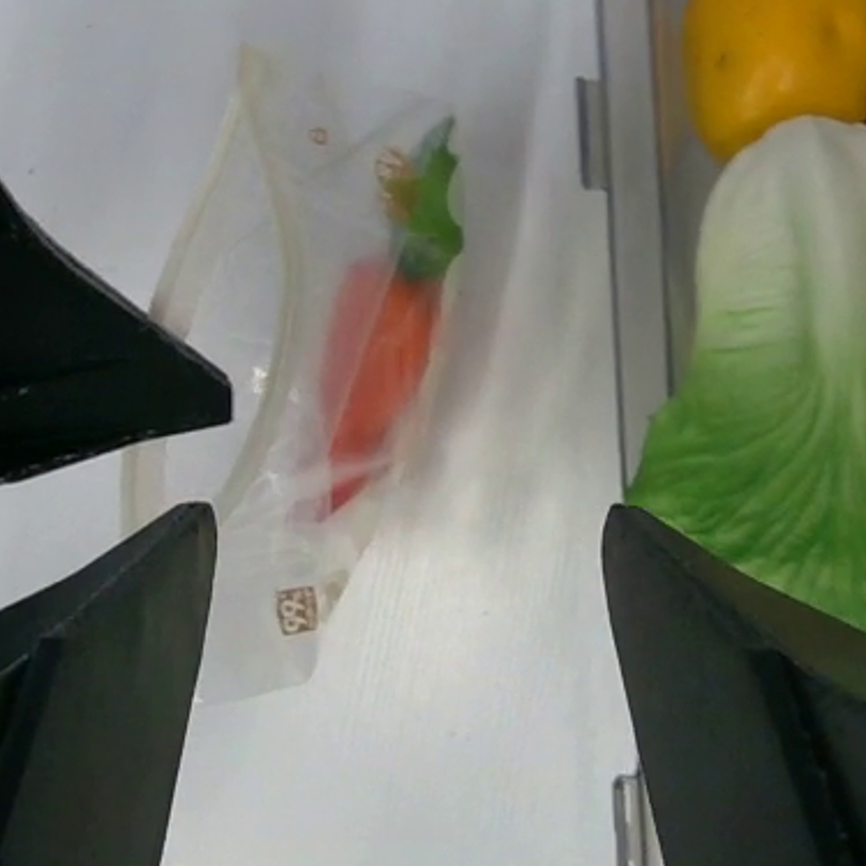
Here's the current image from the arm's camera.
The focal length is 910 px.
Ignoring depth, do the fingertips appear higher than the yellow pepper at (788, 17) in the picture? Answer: No.
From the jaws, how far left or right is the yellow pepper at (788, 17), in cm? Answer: 11.7 cm to the right, more or less.
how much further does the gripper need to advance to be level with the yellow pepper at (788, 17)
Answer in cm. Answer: 18.8 cm in the pointing direction.
